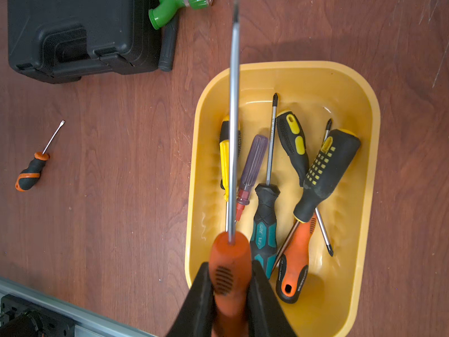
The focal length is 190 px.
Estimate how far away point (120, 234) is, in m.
0.314
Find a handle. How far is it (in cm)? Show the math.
Position in the image: (263, 246)
Edge pixels: (252, 230), (275, 231)
Apparent span = √((275 - 252)² + (231 - 230)²) = 23 px
True span ≈ 2.6 cm
Distance = focal length × true span / apparent span = 190 × 2.6 / 23 = 21.5 cm
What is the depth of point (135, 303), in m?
0.311
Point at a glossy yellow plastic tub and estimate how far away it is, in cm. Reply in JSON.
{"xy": [322, 90], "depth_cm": 20.0}
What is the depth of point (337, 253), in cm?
20.4
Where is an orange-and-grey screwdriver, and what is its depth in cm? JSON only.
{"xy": [30, 176], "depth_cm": 35.1}
